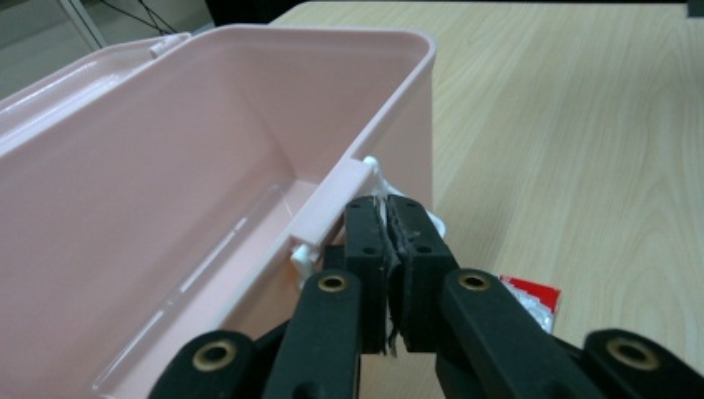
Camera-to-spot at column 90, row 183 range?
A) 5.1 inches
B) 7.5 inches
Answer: B)
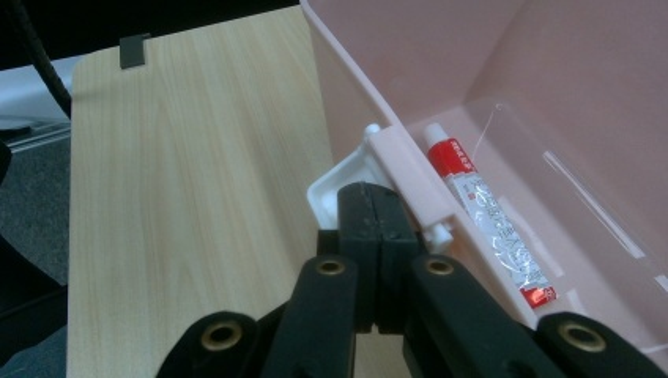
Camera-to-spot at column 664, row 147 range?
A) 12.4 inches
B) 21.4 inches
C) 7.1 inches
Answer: C)
